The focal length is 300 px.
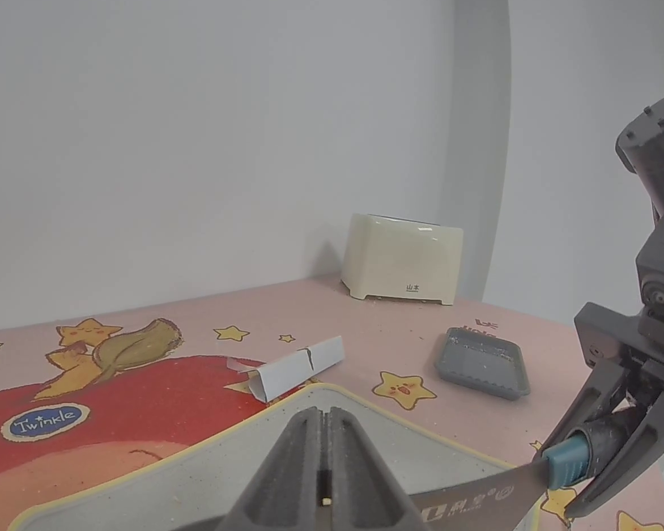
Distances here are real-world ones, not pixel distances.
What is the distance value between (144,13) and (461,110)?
1.21 m

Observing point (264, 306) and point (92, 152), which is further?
point (264, 306)

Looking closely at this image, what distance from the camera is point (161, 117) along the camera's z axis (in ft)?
1.06

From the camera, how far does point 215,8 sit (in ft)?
1.08

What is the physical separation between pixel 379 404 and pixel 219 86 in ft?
1.52

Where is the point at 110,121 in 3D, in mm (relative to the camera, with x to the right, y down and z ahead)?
(-260, -171, 270)

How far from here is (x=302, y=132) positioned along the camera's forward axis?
54.6 cm

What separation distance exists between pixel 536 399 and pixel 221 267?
468 mm

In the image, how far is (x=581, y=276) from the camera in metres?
0.95

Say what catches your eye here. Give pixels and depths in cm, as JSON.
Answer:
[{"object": "grey dish", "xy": [482, 363], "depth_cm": 32.6}]

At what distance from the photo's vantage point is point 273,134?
49.1 centimetres

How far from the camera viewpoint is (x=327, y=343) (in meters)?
0.30

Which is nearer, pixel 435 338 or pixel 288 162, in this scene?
pixel 435 338

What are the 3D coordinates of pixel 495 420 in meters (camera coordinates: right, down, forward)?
(0.150, 0.141, 0.231)

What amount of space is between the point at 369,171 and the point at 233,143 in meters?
0.42

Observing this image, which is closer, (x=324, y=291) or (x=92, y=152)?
(x=92, y=152)

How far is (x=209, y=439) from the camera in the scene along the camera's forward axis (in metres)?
0.17

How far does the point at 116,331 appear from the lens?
28.1 cm
